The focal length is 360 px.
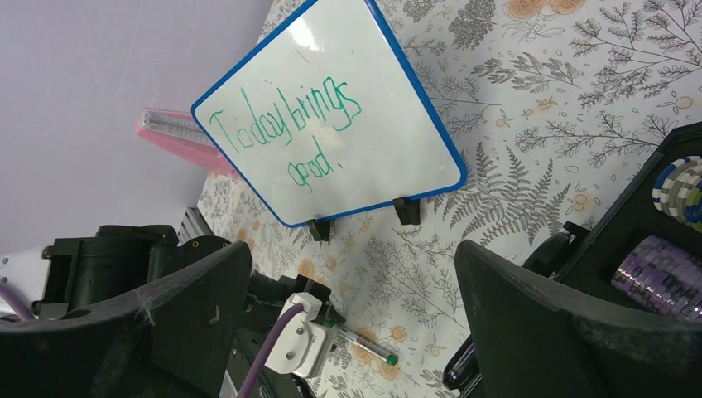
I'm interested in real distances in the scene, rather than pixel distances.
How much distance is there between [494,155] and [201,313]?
1.042 ft

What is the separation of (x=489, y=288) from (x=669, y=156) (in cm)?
18.9

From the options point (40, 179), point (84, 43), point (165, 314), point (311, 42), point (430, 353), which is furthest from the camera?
point (40, 179)

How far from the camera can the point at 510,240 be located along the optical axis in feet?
1.067

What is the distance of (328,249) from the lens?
1.640 feet

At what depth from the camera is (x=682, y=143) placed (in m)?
0.212

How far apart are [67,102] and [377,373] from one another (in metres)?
0.750

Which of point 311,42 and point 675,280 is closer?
point 675,280

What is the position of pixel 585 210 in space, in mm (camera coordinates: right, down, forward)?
(187, 6, 287)

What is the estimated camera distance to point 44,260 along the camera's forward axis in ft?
0.978

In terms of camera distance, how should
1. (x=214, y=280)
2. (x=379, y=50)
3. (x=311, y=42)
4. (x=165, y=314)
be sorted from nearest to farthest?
(x=165, y=314)
(x=214, y=280)
(x=379, y=50)
(x=311, y=42)

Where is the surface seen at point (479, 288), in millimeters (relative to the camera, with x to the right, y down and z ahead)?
(42, 29, 120)

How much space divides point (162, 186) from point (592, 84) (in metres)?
0.868

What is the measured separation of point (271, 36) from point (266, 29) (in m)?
0.513

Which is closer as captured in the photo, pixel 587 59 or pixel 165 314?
pixel 165 314

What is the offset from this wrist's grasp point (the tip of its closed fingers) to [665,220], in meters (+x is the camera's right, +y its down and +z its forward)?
(0.186, -0.008, 0.062)

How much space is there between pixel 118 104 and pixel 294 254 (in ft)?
1.690

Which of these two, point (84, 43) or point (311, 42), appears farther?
point (84, 43)

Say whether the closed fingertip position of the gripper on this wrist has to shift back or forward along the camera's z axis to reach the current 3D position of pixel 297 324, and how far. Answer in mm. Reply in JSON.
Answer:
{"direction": "forward", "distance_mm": 136}

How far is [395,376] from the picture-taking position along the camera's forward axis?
1.267 feet

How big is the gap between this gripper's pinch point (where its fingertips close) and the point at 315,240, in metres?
0.337

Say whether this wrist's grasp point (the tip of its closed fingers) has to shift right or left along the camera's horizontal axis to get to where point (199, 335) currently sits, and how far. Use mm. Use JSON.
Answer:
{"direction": "left", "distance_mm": 44}

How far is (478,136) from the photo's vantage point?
1.206 ft

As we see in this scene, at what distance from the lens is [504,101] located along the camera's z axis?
0.354m

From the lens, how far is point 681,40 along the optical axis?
0.862 ft

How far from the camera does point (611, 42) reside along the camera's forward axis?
295 mm

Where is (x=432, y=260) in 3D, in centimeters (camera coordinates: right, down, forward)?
(8.3, 6.1, 38.0)
